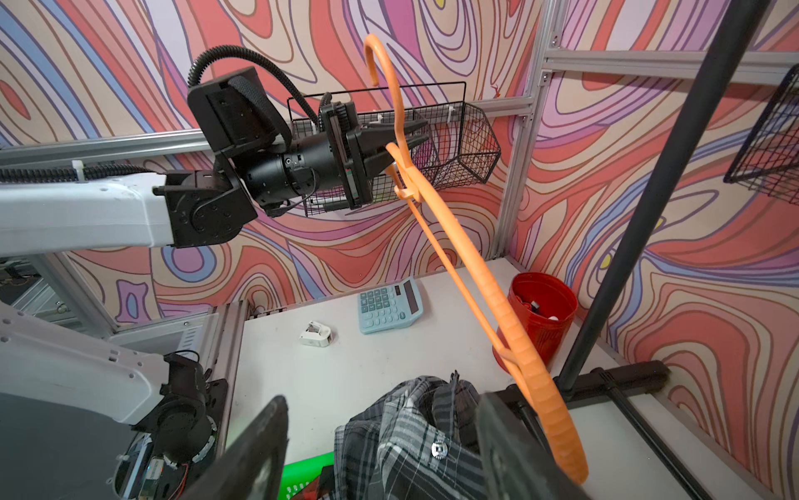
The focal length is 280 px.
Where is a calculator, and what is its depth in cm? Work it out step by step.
Location: (389, 308)
Edges: (358, 317), (420, 298)
Size in the image = √((420 - 358)² + (317 - 298)²) = 65 px
Actual size ≈ 14.5 cm
Distance = focal length · actual size / size in the image = 280 · 14.5 / 65 = 62.5 cm
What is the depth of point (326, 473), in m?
0.317
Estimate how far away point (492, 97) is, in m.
0.634
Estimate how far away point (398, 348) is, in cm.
57.6
